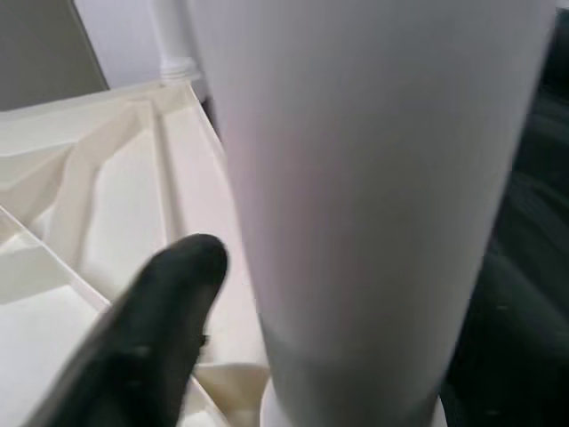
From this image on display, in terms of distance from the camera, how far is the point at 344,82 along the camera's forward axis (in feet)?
0.14

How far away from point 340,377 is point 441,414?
2.6cm

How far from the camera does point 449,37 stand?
0.131ft

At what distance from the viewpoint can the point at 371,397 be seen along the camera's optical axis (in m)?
0.06

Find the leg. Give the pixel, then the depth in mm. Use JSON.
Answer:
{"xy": [373, 179], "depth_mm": 49}

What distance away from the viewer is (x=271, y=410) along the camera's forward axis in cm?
7.8

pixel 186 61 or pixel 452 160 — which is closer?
pixel 452 160

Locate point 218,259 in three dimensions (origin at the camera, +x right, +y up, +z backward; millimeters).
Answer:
(-15, -11, -82)

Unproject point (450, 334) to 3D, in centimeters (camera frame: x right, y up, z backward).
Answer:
(2.8, -2.1, -6.1)

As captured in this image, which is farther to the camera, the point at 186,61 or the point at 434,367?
the point at 186,61

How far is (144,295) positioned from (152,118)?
0.38 m

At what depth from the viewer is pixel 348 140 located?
4.7 cm

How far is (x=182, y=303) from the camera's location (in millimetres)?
67

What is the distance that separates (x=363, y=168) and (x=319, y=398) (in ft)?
0.14

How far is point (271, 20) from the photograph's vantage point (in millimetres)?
43

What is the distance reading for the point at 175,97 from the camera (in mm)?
436

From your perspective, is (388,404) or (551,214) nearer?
(388,404)
